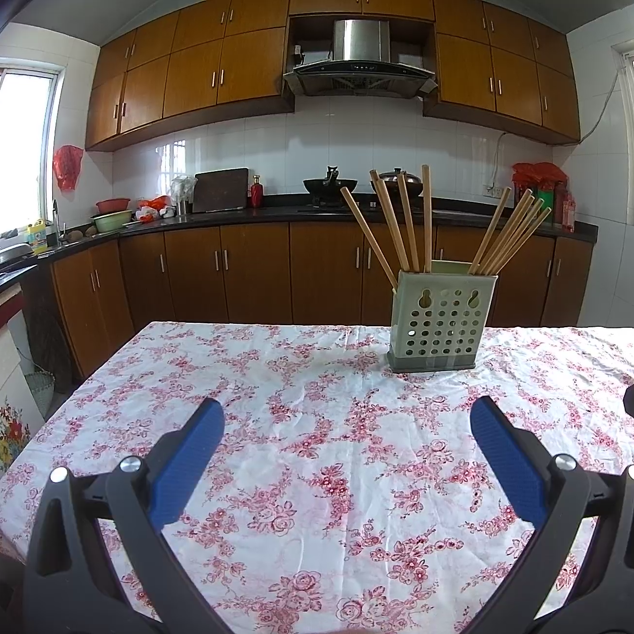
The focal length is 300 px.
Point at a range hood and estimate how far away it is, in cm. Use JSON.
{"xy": [362, 67], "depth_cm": 115.9}
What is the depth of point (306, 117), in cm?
162.1
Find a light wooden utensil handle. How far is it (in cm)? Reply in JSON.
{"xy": [486, 241], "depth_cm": 30.8}
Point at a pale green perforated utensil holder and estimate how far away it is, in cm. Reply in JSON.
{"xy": [441, 309], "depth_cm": 35.3}
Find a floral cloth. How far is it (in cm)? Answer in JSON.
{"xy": [348, 500], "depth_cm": 20.9}
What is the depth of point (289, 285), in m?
1.496
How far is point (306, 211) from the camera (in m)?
1.424
